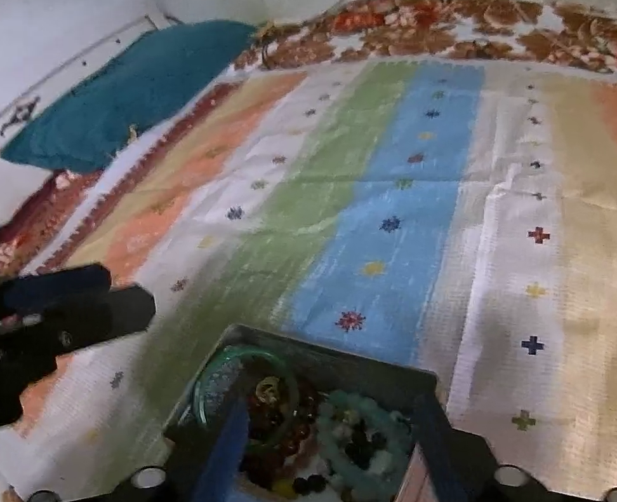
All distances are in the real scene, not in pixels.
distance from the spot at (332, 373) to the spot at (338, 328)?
2.7 inches

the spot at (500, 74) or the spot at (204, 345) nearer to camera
the spot at (204, 345)

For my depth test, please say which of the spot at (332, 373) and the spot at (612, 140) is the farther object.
the spot at (612, 140)

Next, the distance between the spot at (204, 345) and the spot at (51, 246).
17.4 inches

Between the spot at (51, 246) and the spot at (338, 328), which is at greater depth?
the spot at (51, 246)

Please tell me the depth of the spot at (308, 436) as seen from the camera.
9.2 inches

